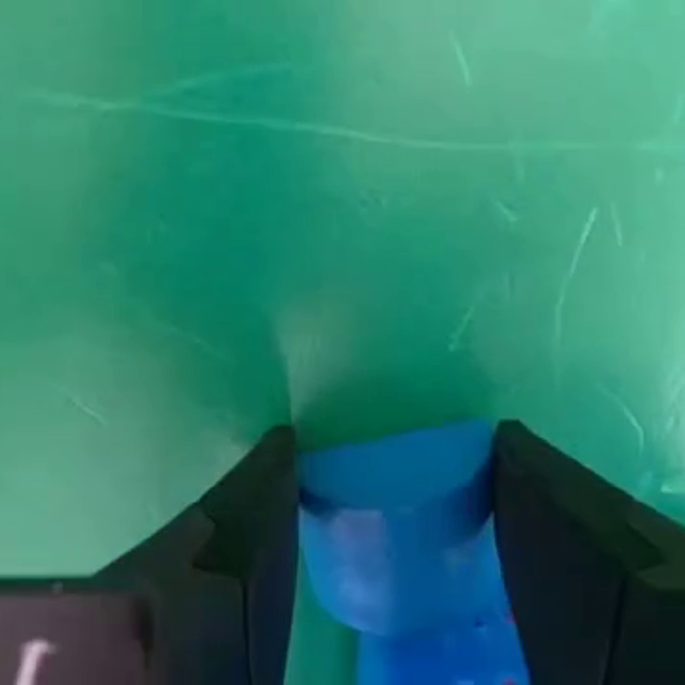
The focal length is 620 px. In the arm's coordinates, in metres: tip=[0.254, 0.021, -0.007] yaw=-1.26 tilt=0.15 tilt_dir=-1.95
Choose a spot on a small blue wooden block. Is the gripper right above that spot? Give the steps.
Small blue wooden block: pixel (400, 543)
Going straight down, the gripper lands at: (382, 450)
Error right in the picture ≈ 0.001 m
Error up in the picture ≈ -0.008 m
Picture right, in the arm's axes = (cos(yaw), sin(yaw)) = (cos(-1.26), sin(-1.26)) = (0.306, -0.952)
Picture up, in the arm's axes = (-sin(yaw), cos(yaw)) = (0.952, 0.306)
Move = error right × picture right + error up × picture up = 0.001 × (0.306, -0.952) + (-0.008) × (0.952, 0.306) = (-0.007, -0.003) m
Target = tip + move = (0.254, 0.021) + (-0.007, -0.003) = (0.247, 0.018) m
Length of the move = √((-0.007)² + (-0.003)²) = 0.008 m
Lined up (within 0.02 m)? 0.008 < 0.02, so yes
